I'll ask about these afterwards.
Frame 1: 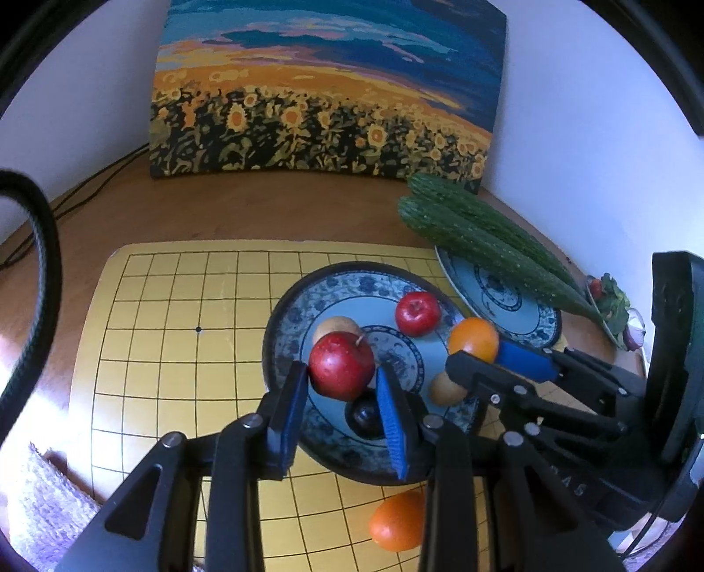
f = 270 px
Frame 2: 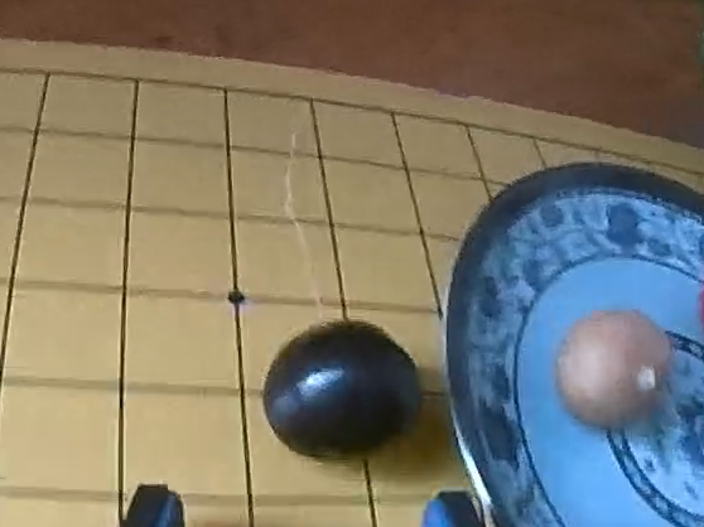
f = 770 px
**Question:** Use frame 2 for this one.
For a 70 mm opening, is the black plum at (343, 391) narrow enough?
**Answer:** Yes.

